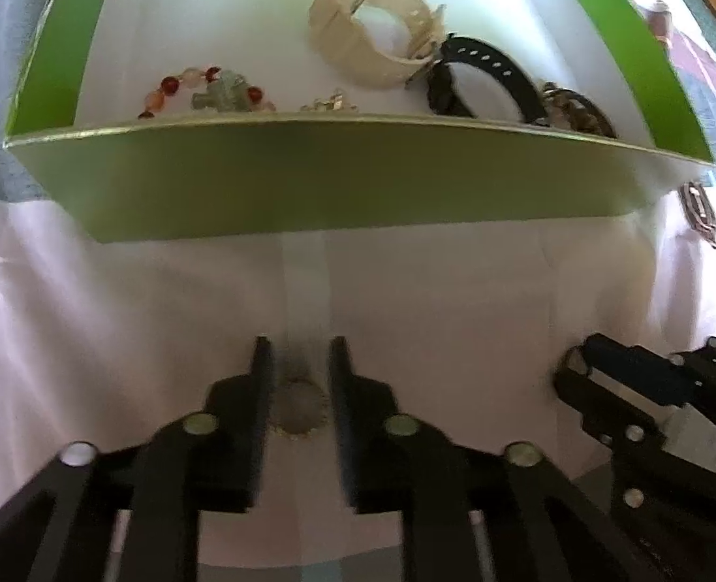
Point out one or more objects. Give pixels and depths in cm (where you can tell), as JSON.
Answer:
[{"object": "green box", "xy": [350, 185], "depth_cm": 10.9}, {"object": "cream watch", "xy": [370, 21]}, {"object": "black watch", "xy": [487, 80], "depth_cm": 18.7}, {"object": "bead bracelet", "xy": [213, 93]}, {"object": "beaded silver ring", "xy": [299, 411]}]

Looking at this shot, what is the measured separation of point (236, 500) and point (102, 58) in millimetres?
152

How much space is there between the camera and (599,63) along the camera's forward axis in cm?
19.2

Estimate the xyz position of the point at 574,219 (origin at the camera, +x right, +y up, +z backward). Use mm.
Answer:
(115, 34, -186)

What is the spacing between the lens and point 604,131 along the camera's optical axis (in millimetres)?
195

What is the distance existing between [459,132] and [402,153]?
0.015 m

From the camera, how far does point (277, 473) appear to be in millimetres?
126

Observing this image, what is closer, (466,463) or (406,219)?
(466,463)

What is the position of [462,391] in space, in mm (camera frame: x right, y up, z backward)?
(41, -39, -150)

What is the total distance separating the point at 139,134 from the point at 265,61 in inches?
4.45

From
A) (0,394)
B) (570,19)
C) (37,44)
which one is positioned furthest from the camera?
(570,19)

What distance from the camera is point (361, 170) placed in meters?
0.100

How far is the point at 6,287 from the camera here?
10.5 cm

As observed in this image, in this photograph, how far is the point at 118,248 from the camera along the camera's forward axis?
0.401ft

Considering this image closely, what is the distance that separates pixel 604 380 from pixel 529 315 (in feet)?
0.207

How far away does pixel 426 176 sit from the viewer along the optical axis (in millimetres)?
110

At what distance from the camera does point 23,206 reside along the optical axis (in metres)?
0.112

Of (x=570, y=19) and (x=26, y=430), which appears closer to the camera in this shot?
(x=26, y=430)
